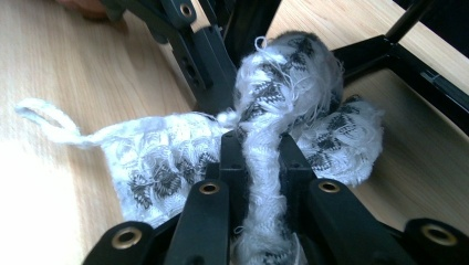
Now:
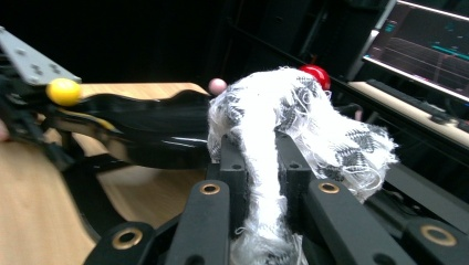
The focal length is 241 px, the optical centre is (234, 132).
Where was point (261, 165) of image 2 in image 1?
moved
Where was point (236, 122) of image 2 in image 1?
moved
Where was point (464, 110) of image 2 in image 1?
out of view
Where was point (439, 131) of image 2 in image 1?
out of view
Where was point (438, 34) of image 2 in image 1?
out of view
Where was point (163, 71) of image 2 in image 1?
out of view
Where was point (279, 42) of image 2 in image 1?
out of view
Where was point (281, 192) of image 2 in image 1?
moved
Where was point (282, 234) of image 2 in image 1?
moved
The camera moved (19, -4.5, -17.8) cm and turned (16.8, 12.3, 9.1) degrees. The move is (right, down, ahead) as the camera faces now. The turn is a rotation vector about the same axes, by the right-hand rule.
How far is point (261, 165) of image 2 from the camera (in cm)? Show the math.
In image 1: it moved, so can't triangulate
Depth by eye ≈ 8.1 cm
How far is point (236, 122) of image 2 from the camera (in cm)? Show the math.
In image 1: it moved, so can't triangulate
Depth by eye ≈ 9.0 cm
